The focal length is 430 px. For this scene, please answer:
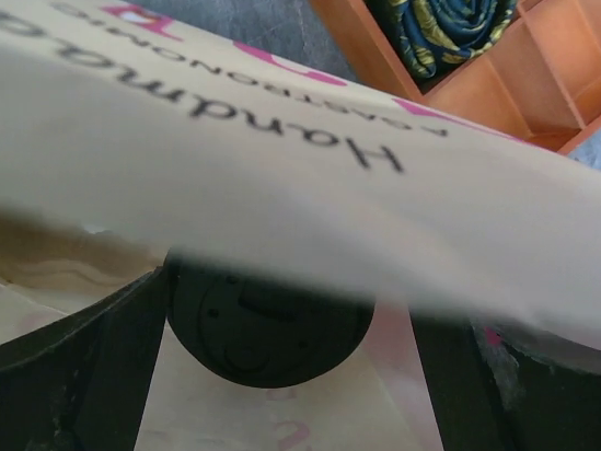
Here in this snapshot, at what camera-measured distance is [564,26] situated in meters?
0.315

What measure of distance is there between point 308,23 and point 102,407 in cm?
25.6

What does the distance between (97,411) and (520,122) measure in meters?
0.329

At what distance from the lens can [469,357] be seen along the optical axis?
0.100 meters

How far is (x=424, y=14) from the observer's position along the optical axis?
0.235m

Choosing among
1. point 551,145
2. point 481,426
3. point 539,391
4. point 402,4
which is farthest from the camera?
point 551,145

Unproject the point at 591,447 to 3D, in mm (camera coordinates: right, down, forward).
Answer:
(42, 32, 62)

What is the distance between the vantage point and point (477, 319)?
0.101 m

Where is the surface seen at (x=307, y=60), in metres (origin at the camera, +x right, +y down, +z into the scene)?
(0.004, -0.109, 0.282)

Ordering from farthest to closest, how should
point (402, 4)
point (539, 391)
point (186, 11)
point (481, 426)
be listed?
1. point (186, 11)
2. point (402, 4)
3. point (481, 426)
4. point (539, 391)

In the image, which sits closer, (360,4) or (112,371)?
(112,371)

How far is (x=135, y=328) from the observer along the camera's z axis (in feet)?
0.388

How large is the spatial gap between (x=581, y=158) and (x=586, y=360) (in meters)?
0.329

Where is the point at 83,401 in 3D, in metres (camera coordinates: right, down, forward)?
(-0.046, 0.037, 0.089)

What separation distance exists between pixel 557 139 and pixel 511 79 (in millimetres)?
53

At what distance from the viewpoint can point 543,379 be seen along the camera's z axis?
0.071 meters

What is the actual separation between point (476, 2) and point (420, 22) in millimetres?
38

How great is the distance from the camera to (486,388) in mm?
92

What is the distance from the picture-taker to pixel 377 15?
243 mm

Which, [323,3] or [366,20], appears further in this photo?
[323,3]

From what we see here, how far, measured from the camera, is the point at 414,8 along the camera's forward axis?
23.9cm

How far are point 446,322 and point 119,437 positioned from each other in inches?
3.53

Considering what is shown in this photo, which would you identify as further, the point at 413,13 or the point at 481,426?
the point at 413,13
